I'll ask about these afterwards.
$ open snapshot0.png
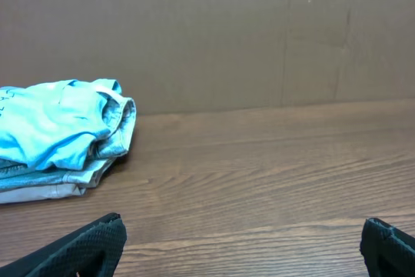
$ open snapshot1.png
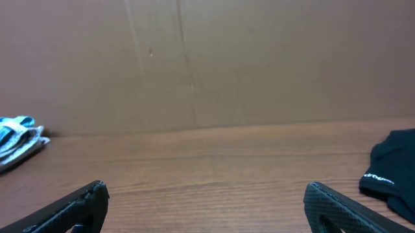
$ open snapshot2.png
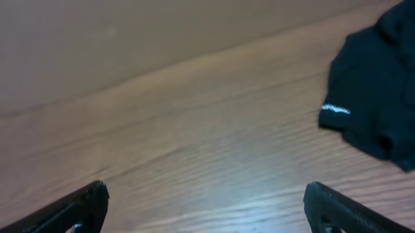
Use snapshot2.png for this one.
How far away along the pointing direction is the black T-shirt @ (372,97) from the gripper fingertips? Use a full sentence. The approach-axis offset between the TCP and the black T-shirt @ (372,97) is 10.0 inches.
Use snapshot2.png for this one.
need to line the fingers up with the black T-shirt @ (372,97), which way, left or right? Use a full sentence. For alignment with the black T-shirt @ (372,97), the direction of travel is right.
